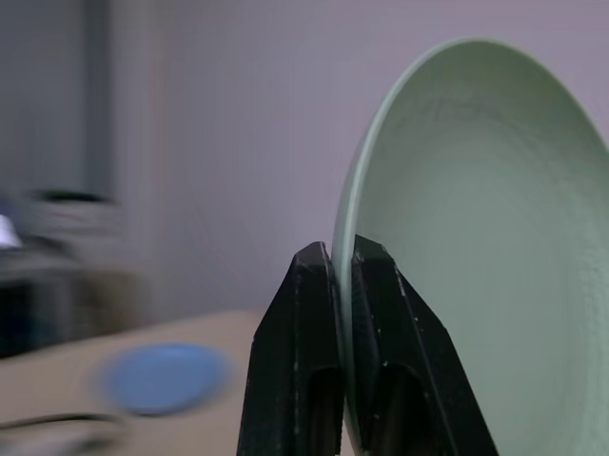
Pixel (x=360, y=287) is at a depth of 7.1 centimetres.
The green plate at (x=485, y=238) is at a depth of 14.6 centimetres.
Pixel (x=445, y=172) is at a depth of 13.5 centimetres.
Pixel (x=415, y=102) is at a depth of 11.7 centimetres.
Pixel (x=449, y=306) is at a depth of 12.9 centimetres.
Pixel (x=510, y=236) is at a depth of 15.5 centimetres.
